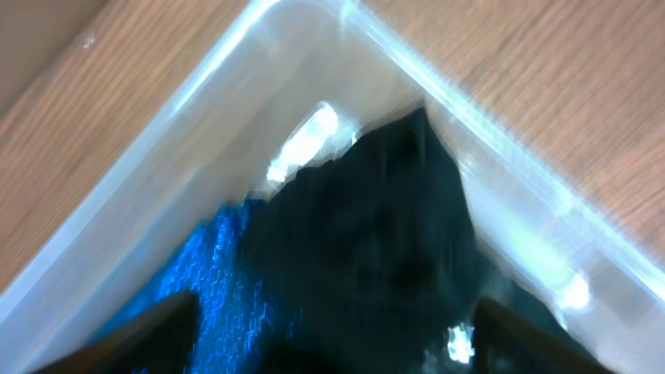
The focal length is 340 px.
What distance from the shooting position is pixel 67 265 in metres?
0.289

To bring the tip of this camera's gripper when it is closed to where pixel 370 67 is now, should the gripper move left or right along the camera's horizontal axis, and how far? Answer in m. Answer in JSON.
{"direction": "right", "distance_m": 0.029}

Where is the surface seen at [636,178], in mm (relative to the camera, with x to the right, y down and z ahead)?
(220, -7, 243)

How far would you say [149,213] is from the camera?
28.1 cm

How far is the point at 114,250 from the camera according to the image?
0.284 metres

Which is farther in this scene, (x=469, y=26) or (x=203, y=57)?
(x=203, y=57)

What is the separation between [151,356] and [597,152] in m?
0.298

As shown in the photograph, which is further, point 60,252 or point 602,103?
point 60,252

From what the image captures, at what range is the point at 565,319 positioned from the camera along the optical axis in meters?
0.247

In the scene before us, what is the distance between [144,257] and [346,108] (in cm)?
20.7

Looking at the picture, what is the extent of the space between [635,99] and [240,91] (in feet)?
0.976

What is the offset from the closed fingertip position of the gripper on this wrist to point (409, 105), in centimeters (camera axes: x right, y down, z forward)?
(5.9, -9.7, 16.4)

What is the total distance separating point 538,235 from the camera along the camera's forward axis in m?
0.249

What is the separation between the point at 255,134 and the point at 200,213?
0.079 meters

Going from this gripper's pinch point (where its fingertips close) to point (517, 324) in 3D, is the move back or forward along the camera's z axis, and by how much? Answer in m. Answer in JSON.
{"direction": "back", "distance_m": 0.022}

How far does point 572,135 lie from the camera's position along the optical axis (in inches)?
9.75

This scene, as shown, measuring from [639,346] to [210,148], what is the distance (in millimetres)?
356

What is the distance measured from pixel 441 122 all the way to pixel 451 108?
13mm

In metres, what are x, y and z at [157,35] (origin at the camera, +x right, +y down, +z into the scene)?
(-0.149, -0.128, 0.281)

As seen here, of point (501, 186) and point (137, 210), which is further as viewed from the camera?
point (137, 210)

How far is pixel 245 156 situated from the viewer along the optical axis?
272 mm

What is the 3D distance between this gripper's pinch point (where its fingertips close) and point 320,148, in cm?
18.2

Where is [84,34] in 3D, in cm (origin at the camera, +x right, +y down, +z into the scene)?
(-21.6, -13.3, 28.8)

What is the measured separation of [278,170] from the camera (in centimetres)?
26.8

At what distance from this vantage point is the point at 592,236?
24.6 centimetres
